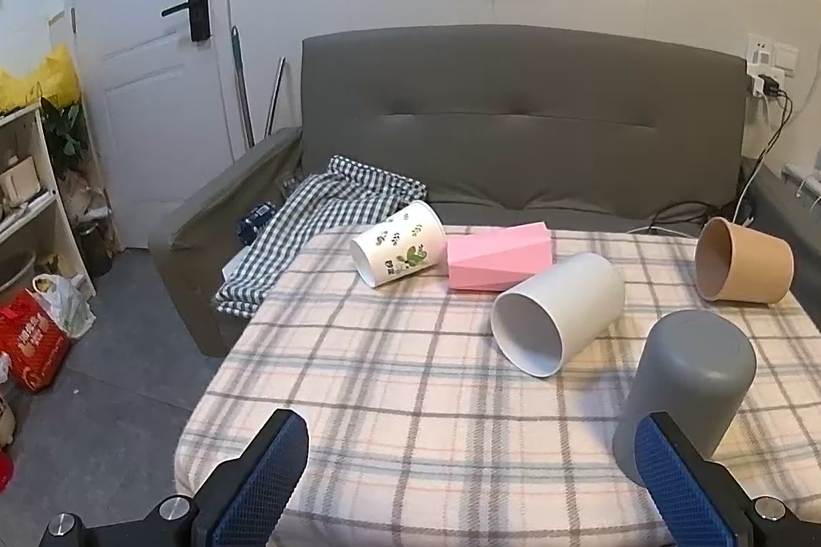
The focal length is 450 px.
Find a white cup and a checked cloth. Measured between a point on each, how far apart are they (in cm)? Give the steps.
White cup: at (589, 298), depth ≈ 33.2 cm
Checked cloth: at (460, 463), depth ≈ 27.5 cm
Difference in the image plane ≈ 14.4 cm
Depth difference = 33.2 - 27.5 = 5.7 cm
Distance = √(difference in the image plane² + depth difference²) = √(14.4² + 5.7²) = 15.5 cm
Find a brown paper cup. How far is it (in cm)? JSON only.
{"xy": [743, 263], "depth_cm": 37.4}
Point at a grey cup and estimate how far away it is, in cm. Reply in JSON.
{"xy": [698, 365], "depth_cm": 20.9}
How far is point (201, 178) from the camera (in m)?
1.366
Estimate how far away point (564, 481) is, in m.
0.263
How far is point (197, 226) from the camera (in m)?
0.784
